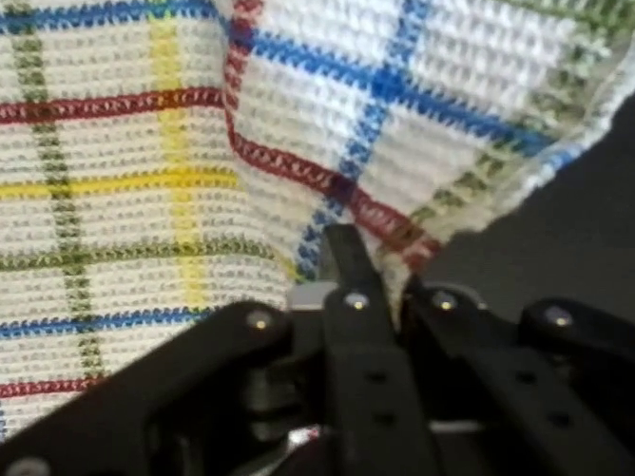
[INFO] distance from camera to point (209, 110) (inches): 9
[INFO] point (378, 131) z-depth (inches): 7
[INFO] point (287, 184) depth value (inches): 8
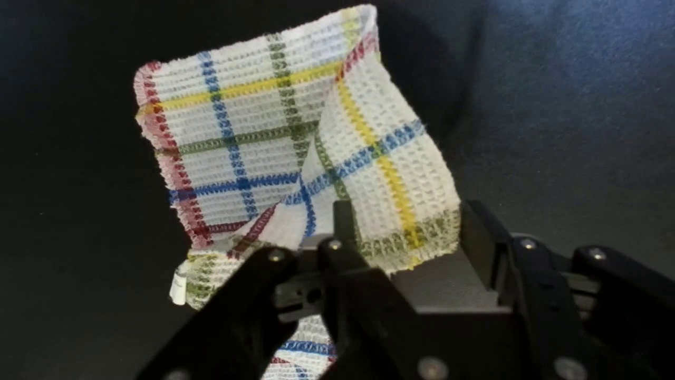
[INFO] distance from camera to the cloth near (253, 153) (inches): 9
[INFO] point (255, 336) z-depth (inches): 4
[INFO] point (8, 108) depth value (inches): 10
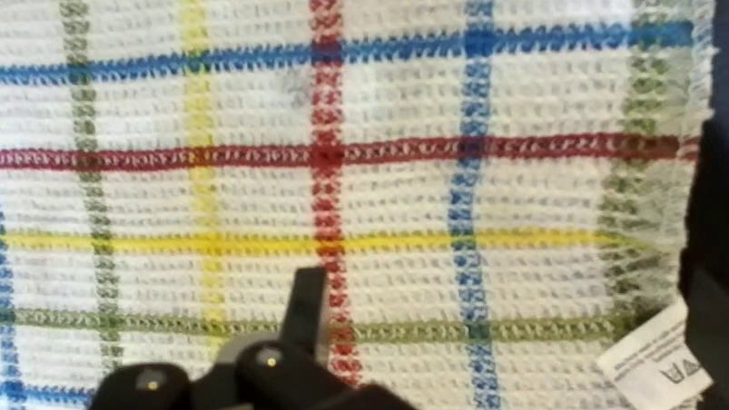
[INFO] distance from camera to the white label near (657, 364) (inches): 7
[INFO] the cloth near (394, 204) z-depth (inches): 8
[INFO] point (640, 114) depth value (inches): 7
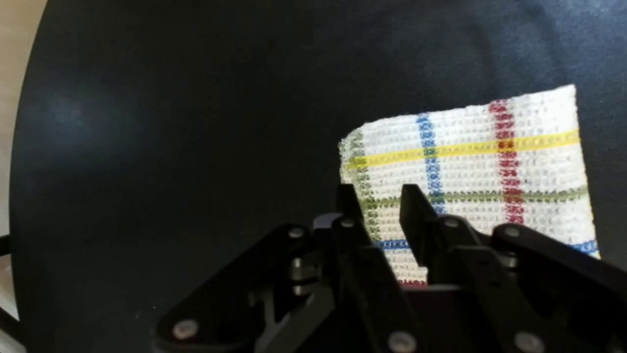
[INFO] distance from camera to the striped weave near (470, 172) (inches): 9
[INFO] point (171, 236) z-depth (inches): 13
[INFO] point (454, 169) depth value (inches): 9
